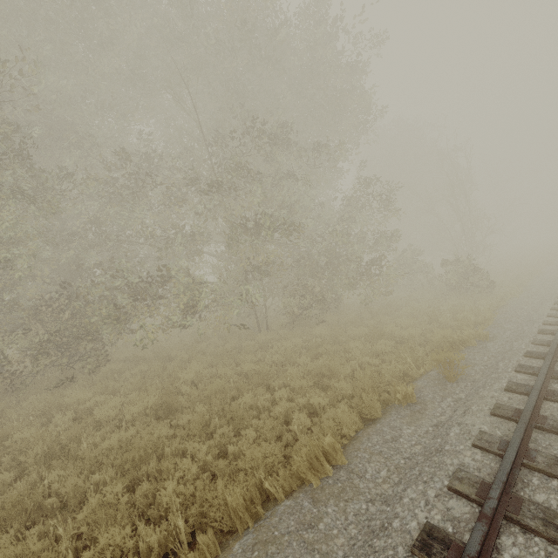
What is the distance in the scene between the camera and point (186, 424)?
6.30 m

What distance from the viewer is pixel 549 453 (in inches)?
146

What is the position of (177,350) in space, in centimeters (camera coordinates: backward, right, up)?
(-1118, -407, -288)

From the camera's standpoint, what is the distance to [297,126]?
611 inches

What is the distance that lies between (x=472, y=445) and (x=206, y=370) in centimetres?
731

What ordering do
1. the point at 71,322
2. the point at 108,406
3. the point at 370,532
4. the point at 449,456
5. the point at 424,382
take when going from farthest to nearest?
the point at 71,322, the point at 108,406, the point at 424,382, the point at 449,456, the point at 370,532

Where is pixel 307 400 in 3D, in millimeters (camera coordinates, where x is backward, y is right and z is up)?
(-6703, 681, -2922)

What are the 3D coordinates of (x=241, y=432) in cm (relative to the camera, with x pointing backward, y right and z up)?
(-565, -75, -310)

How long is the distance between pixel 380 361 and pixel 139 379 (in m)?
7.31

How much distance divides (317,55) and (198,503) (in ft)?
51.0

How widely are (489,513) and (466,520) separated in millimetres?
324

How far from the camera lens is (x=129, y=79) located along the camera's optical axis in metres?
11.7

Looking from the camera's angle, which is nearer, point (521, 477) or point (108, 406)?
point (521, 477)

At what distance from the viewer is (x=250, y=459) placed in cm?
484

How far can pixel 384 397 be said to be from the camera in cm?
630

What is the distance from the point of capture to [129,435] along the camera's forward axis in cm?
576

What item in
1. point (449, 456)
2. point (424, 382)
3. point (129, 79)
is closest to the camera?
point (449, 456)

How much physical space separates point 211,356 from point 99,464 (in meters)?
5.80

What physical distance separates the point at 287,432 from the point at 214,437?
60.2 inches

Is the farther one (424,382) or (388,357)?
(388,357)

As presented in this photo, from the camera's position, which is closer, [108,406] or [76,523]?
[76,523]

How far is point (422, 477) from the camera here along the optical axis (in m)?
3.70

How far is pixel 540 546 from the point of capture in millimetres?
2713
